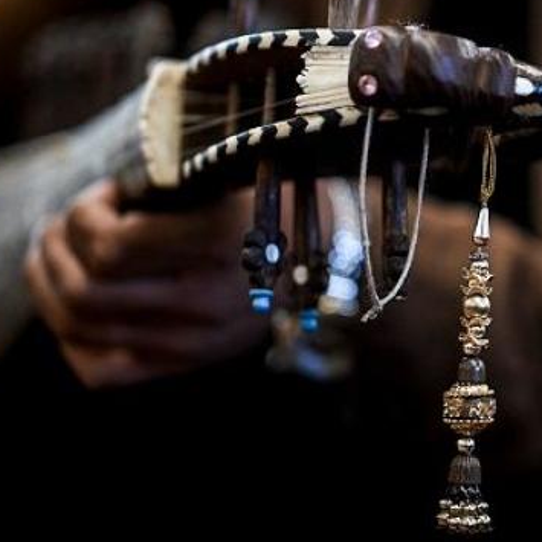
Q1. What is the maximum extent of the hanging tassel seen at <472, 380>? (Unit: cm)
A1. 16.7cm

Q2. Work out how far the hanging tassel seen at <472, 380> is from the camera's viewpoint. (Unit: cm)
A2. 71.7cm

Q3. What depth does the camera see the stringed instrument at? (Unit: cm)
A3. 72.8cm

